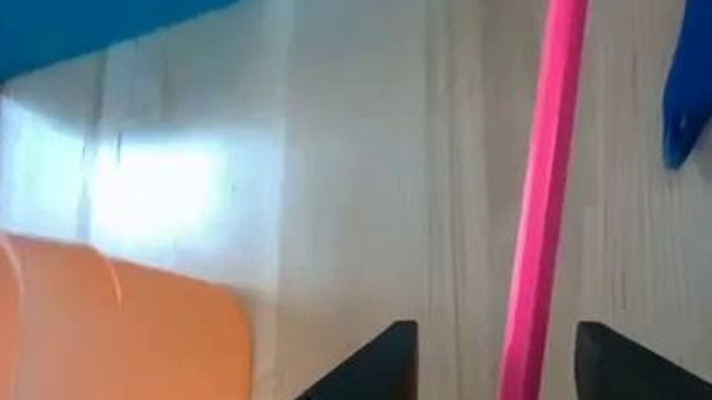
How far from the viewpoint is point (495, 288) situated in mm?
138

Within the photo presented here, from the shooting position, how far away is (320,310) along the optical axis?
0.17 m

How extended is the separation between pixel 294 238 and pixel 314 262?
0.01 metres

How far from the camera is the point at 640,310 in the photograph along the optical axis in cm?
11.7

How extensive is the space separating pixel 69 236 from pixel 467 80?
16.3cm

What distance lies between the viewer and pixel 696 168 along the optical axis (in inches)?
4.59

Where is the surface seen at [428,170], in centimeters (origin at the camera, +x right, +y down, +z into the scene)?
(1.9, -0.8, 15.4)

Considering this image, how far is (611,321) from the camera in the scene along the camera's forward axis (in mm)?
121

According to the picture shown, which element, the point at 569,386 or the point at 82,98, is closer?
the point at 569,386

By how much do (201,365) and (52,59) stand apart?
0.517ft

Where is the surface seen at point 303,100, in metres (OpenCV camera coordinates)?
(-0.015, -0.029, 0.184)

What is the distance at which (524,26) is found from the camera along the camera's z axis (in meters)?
0.15

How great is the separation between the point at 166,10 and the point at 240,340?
0.370 ft

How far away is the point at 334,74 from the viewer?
0.18 metres

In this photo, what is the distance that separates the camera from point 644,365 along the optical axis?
0.08 metres

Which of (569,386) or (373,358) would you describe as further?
(569,386)

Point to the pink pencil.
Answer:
(541, 227)
